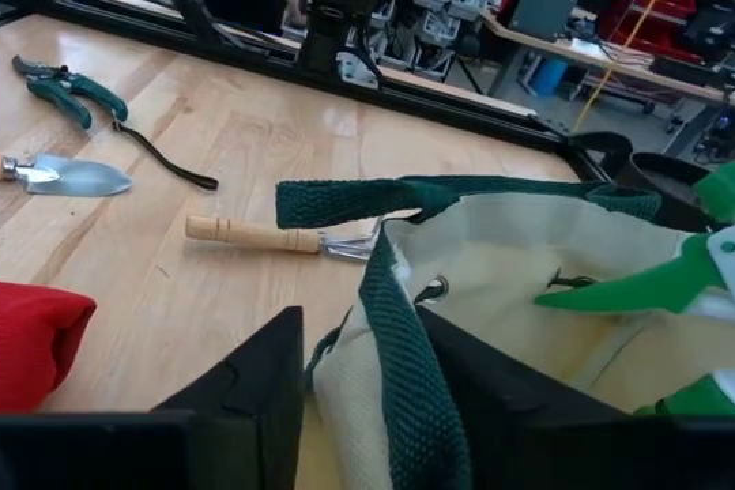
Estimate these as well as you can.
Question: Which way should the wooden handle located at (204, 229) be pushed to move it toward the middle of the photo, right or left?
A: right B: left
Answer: A

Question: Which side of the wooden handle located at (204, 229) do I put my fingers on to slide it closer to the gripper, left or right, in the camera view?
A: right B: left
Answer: B

